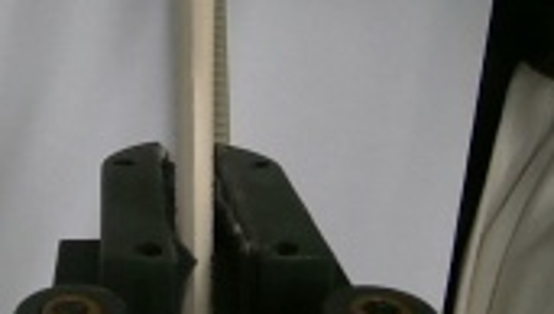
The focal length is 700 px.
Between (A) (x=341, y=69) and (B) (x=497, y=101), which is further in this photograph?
(B) (x=497, y=101)

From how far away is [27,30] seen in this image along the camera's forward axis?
0.499 feet

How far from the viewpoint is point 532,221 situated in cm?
27.5

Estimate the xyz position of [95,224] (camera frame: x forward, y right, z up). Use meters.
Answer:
(0.147, -0.039, -0.015)

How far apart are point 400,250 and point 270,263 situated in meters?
0.122

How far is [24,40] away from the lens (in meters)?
0.151

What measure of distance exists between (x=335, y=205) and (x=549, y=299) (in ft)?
0.304

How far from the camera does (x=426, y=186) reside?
8.32 inches

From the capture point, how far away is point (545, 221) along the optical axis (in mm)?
272

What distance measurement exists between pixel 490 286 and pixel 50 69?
17.9 centimetres

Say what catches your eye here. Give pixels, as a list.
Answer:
- hanger [196,14]

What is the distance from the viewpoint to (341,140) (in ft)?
0.650

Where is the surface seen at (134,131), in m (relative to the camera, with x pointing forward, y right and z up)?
(0.160, -0.033, 0.006)

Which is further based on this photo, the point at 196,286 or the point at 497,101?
the point at 497,101

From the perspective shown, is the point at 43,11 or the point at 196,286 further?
the point at 43,11

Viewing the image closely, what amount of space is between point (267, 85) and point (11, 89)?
0.069m

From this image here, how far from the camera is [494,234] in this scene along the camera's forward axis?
0.909ft

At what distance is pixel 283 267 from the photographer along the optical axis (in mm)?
81
